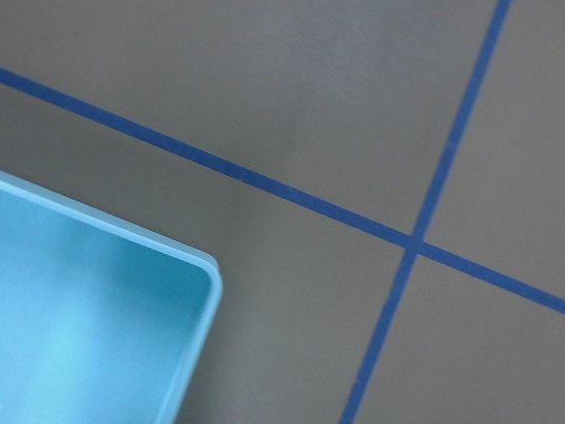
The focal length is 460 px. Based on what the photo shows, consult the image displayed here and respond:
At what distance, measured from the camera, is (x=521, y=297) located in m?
0.347

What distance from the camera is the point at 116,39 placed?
33.3cm

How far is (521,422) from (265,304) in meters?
0.219

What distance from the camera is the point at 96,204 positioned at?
332 mm

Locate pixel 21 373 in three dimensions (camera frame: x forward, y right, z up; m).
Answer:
(0.326, -0.187, -0.115)

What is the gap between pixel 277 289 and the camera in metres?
0.339

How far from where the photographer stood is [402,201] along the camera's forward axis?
342 mm

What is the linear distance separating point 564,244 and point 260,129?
25.0cm

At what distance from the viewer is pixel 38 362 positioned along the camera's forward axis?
327 mm

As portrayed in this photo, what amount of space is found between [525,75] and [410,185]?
12.3 centimetres

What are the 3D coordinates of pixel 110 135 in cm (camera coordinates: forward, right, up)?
(33.3, -12.5, 5.5)

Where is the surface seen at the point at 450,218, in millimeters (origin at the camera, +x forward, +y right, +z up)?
(344, 128, -5)

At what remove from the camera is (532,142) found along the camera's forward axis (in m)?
0.347

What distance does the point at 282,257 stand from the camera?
1.112 ft

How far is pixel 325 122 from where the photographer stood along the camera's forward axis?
33.9 cm

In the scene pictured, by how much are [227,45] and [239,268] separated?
0.164m

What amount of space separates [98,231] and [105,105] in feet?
0.301

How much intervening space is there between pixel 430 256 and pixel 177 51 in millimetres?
241
